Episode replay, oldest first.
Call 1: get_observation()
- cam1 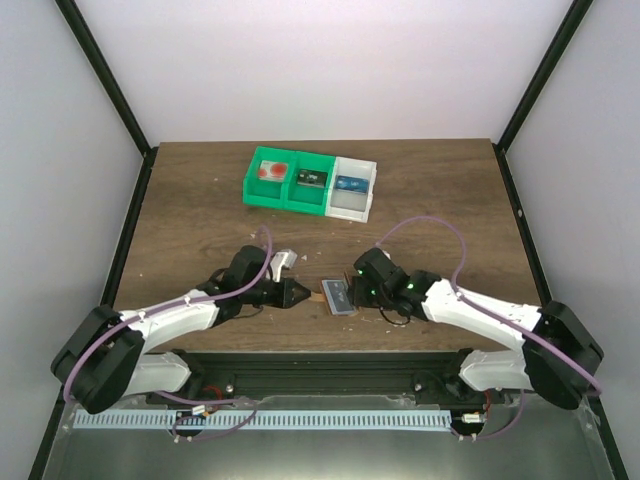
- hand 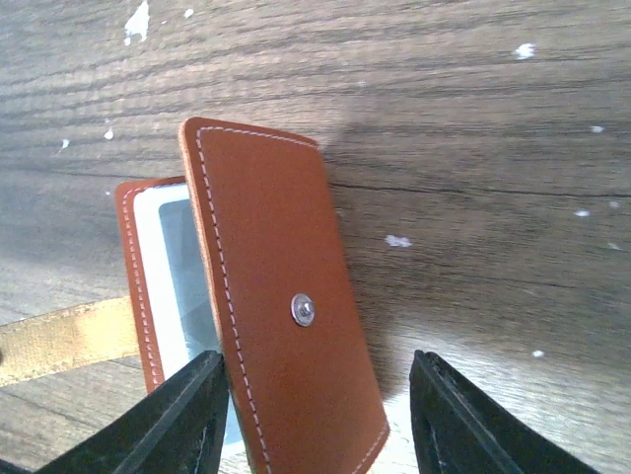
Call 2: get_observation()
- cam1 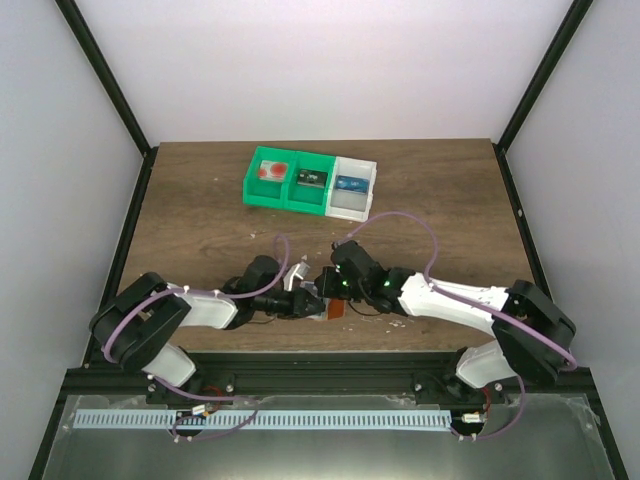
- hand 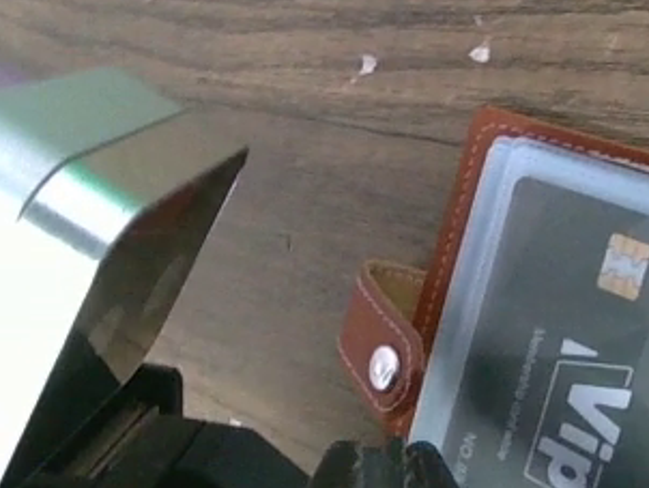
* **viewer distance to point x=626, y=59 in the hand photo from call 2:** 168 mm
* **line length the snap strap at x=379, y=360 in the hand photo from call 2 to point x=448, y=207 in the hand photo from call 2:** 39 mm
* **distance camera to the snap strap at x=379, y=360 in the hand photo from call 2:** 186 mm
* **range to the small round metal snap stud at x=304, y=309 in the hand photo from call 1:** 114 mm
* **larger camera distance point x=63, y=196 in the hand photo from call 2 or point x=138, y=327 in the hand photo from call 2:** point x=138, y=327 in the hand photo from call 2
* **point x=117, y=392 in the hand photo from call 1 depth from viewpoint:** 203 mm
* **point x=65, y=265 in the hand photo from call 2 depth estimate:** 83 mm
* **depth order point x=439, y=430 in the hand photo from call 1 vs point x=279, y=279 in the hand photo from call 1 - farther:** point x=279, y=279 in the hand photo from call 1
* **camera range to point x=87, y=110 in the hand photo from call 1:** 205 mm
